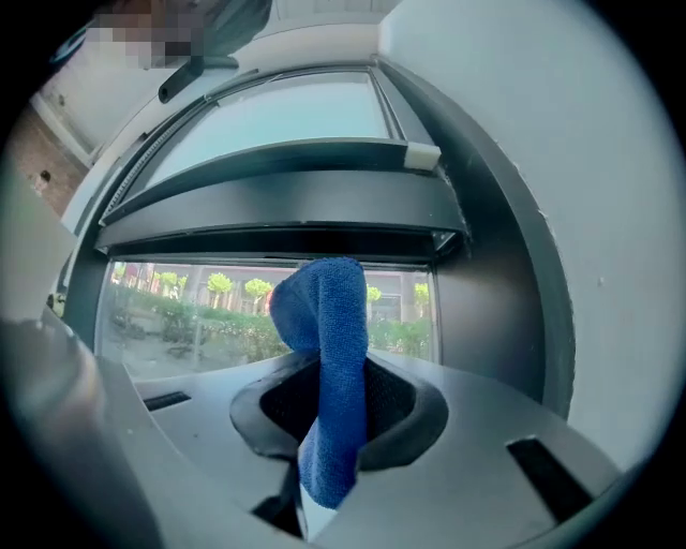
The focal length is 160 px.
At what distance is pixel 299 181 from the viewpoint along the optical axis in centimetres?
13.3

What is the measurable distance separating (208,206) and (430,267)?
0.819 feet

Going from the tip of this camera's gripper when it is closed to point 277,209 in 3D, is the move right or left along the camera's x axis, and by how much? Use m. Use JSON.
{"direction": "left", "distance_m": 0.048}

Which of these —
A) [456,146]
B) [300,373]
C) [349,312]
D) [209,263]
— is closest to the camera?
[300,373]

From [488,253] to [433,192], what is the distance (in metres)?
0.071

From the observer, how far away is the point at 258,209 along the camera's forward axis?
125 millimetres

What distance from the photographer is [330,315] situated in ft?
0.302

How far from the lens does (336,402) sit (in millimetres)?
76

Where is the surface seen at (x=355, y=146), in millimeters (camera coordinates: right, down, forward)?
(10, -110, 120)

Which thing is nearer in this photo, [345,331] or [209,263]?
[345,331]

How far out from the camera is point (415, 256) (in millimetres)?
162

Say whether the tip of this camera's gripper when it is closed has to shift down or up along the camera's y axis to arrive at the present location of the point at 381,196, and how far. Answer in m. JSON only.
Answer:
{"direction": "up", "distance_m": 0.114}

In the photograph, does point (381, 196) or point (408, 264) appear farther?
point (408, 264)

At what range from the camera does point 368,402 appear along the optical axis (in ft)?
0.267

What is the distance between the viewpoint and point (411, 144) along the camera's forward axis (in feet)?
0.382

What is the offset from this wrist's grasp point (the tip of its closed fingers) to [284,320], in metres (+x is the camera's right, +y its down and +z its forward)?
(-0.035, -0.019, 0.004)

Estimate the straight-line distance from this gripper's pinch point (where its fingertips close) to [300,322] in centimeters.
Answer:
2.9

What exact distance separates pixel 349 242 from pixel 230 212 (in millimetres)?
118

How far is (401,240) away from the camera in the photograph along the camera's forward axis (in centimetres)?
16.2

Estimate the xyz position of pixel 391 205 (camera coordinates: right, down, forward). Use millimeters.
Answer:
(38, -53, 120)

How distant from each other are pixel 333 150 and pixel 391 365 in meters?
0.166

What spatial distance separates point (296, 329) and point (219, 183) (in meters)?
0.179

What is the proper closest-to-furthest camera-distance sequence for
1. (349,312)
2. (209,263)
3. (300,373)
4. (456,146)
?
(300,373) → (349,312) → (456,146) → (209,263)

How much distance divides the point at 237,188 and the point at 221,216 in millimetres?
35

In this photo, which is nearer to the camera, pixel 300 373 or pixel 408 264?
pixel 300 373

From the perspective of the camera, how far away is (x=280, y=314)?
0.363ft

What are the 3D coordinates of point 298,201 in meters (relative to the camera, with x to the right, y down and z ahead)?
(-0.037, -0.059, 0.126)
